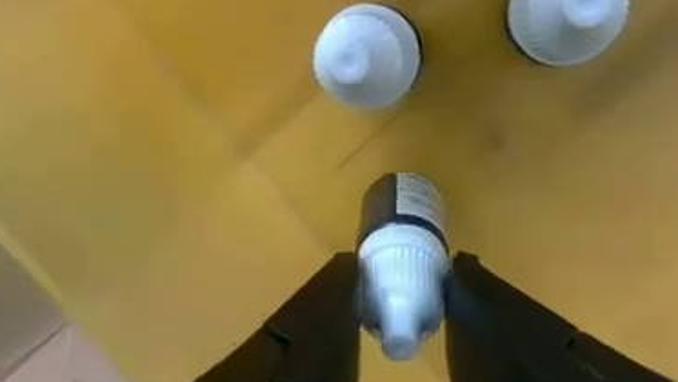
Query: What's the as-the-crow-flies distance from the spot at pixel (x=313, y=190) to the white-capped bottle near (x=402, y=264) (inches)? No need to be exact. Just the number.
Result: 2
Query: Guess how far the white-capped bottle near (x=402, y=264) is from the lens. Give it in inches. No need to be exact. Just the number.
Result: 4
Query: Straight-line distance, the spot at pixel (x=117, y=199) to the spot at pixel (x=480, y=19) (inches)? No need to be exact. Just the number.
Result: 4
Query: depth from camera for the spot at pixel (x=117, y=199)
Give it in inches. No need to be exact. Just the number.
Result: 6
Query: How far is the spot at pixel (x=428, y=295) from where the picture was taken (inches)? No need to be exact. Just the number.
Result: 4
